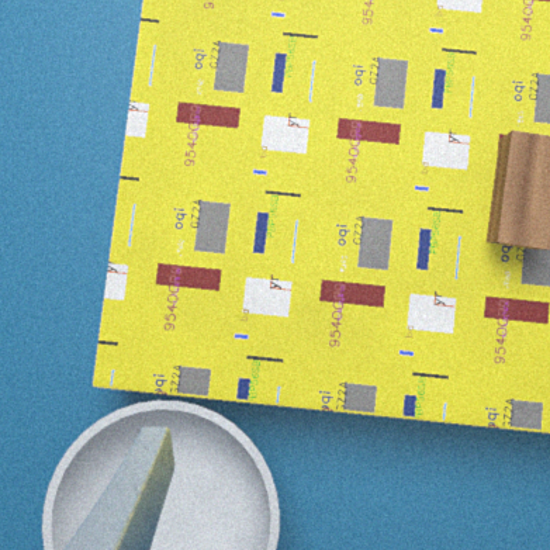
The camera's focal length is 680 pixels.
1. How much approach distance remains between the fingertips and the bowl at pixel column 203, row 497? Answer in centimetres. Format: JSON
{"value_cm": 8.7}
2. Straight-line distance, gripper fingertips to the block? Answer in centimetres. Format: JSON
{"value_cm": 11.4}
3. How far should I advance the hand so its fingertips are level with the book? Answer in centimetres. Format: JSON
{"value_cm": 12.0}
4. Please tell me how far I should go up or down in the gripper's own frame to center on the bowl. Answer in centimetres. Format: JSON Use signs: + is up.
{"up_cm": -10.8}
5. Tell me how far the end effector's fingertips are from the spot at pixel column 207, row 104. Answer in centimetres. Format: JSON
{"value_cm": 14.6}
6. Give the lateral move that would center the gripper on the bowl. Answer in centimetres. Format: JSON Positive means right.
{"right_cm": -5.9}
7. sideways and vertical correction to aim the gripper at the book? Answer in centimetres. Format: JSON Count right and up as positive.
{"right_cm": 0.6, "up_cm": 0.4}
